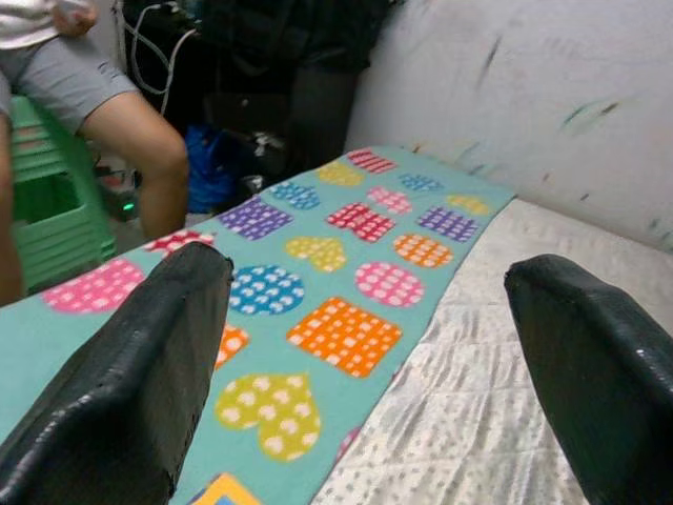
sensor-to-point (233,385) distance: 514 mm
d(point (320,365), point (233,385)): 115 mm
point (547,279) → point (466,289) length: 735 mm
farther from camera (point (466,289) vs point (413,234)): point (413,234)
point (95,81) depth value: 898 mm
